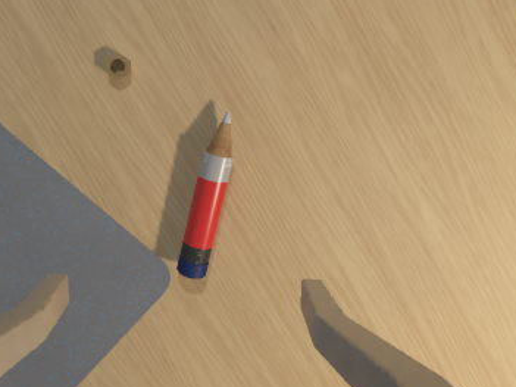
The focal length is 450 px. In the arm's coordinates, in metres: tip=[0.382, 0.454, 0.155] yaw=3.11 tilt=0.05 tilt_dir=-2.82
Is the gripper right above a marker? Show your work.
Marker: at (206, 203)
Spot straight below the gripper: (191, 184)
Offset right in the image ≈ 0.008 m
Offset up in the image ≈ -0.007 m
Image right, in the arm's axes = (cos(yaw), sin(yaw)) = (cos(3.11), sin(3.11)) = (-1.000, 0.032)
Image up, in the arm's axes = (-sin(yaw), cos(yaw)) = (-0.032, -1.000)
Move = offset right · image right + offset up · image up = 0.008 · (-1.000, 0.032) + (-0.007) · (-0.032, -1.000) = (-0.008, 0.007) m
Goal = tip + move = (0.382, 0.454) + (-0.008, 0.007) = (0.374, 0.461) m
Distance to move = √((-0.008)² + 0.007²) = 0.011 m
Lined up (within 0.02 m)? 0.011 < 0.02, so yes
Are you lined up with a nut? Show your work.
Nut: at (110, 70)
Spot straight below the gripper: (191, 184)
Offset right in the image ≈ -0.046 m
Offset up in the image ≈ 0.068 m
Image right, in the arm's axes = (cos(yaw), sin(yaw)) = (cos(3.11), sin(3.11)) = (-1.000, 0.032)
Image up, in the arm's axes = (-sin(yaw), cos(yaw)) = (-0.032, -1.000)
Move = offset right · image right + offset up · image up = -0.046 · (-1.000, 0.032) + 0.068 · (-0.032, -1.000) = (0.044, -0.069) m
Goal = tip + move = (0.382, 0.454) + (0.044, -0.069) = (0.426, 0.385) m
Distance to move = √(0.044² + (-0.069)²) = 0.082 m
Lined up (within 0.02 m)? 0.082 ≥ 0.02, so no
